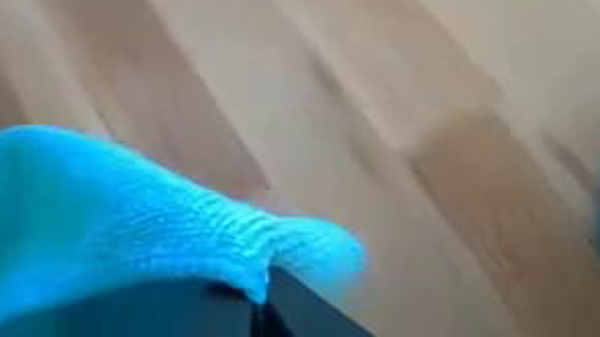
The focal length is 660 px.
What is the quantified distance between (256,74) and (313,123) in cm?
3.3

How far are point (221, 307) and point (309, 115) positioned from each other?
0.183m

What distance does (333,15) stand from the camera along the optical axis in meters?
0.279

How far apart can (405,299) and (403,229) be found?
25 millimetres

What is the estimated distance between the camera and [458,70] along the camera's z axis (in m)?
0.265

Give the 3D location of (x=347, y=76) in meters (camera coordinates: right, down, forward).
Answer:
(0.018, -0.036, 0.268)

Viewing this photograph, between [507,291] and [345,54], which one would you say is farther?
[345,54]

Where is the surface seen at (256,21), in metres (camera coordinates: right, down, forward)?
(-0.019, -0.062, 0.281)

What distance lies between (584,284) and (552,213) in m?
0.026

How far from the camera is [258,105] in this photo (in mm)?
268

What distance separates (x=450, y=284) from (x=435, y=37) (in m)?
0.097

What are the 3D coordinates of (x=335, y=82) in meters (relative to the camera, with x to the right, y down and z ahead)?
(0.013, -0.034, 0.268)

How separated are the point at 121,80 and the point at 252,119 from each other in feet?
0.202

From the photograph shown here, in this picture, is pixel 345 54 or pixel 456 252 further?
pixel 345 54

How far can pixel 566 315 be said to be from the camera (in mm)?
231

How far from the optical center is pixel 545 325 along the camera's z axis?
231mm

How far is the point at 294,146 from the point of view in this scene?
10.26 inches

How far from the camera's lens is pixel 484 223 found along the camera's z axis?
0.244 meters

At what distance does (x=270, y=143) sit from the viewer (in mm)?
262

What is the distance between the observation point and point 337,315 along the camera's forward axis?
0.286 feet
